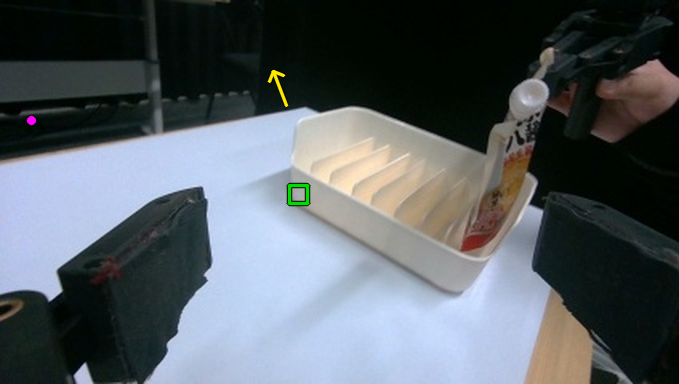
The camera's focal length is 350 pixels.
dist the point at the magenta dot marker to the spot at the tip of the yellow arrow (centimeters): 131.0
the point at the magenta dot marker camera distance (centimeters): 175.5
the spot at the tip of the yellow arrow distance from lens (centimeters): 152.0
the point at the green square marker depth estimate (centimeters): 37.9
